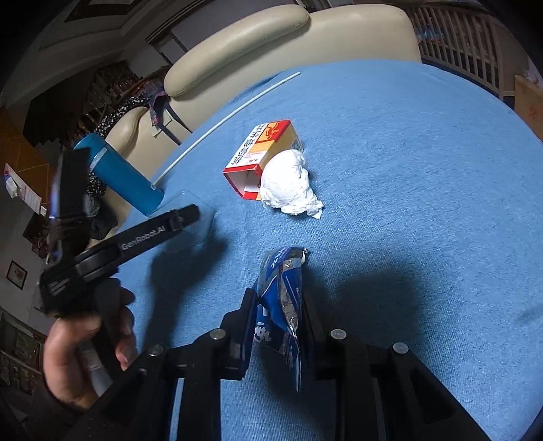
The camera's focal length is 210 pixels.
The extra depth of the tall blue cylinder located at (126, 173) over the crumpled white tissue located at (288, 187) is 153 millimeters.
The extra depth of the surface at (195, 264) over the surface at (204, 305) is 36 millimeters.
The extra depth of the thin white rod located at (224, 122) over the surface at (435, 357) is 381 millimeters.
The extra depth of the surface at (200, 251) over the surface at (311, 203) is 65 millimeters.
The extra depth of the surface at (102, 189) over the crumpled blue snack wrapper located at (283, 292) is 607 millimeters.
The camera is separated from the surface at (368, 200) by 153 millimeters.
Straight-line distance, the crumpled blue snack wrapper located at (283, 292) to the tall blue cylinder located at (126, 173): 382 millimeters.
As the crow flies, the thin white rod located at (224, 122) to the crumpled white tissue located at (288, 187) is 417 millimeters.
